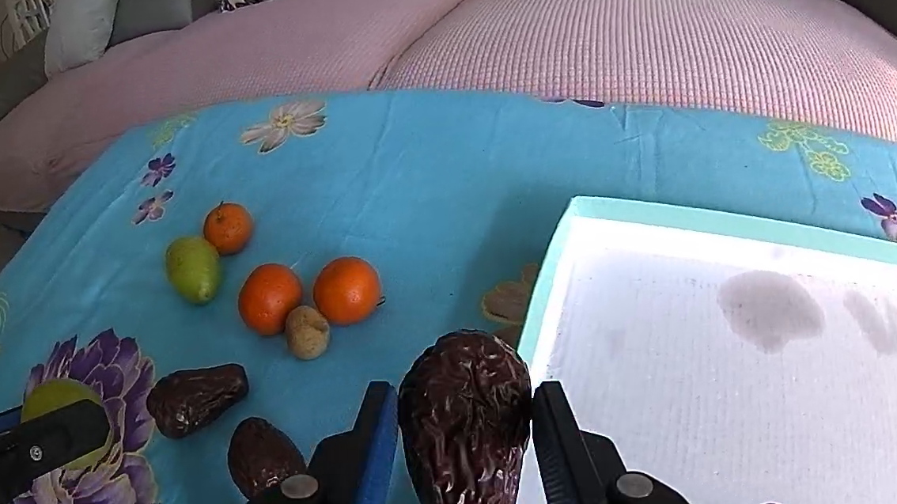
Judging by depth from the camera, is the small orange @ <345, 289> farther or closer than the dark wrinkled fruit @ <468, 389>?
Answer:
farther
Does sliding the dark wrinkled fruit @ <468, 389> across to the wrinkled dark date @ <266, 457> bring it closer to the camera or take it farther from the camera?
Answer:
farther
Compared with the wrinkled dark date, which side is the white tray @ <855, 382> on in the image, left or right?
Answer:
right
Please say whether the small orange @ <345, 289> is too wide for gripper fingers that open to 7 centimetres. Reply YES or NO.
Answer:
NO.
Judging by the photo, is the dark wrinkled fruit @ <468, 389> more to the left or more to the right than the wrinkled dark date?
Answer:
right
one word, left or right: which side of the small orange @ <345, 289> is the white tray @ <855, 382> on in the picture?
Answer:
right
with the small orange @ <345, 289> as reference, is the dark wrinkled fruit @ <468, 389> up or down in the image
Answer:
down
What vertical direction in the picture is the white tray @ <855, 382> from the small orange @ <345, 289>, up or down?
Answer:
down
